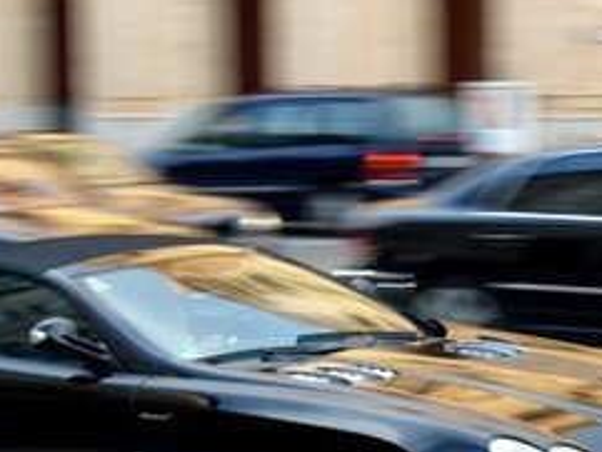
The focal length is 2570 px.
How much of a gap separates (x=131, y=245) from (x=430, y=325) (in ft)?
3.71

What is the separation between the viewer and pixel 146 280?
8951 millimetres

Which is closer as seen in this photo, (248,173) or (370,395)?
(370,395)

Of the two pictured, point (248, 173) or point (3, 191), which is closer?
point (3, 191)

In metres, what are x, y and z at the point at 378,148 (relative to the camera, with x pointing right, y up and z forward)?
(0.84, 0.84, 27.86)

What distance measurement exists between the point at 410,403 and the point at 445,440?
0.93 feet

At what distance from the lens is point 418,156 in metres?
27.7

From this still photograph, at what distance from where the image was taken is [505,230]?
15.4m

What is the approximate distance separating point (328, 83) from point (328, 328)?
29.1 m

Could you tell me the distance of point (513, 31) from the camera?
36.3 m

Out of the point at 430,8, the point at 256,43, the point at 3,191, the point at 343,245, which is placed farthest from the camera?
the point at 256,43

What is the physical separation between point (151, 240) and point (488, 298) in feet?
20.5

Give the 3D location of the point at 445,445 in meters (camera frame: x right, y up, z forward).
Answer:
(0.43, -0.65, 7.63)

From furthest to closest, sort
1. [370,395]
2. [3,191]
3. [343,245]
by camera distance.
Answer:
1. [343,245]
2. [3,191]
3. [370,395]

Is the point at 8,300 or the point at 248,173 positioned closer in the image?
the point at 8,300

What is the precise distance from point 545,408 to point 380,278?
8.23m

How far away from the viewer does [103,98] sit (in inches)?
1604

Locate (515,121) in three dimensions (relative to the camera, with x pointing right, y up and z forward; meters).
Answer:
(2.61, 1.28, 31.13)

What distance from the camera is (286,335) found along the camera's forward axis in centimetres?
879

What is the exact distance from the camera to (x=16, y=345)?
9030mm

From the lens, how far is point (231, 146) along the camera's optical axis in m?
29.2

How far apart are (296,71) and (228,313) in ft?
97.8

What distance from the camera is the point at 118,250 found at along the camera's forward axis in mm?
9253
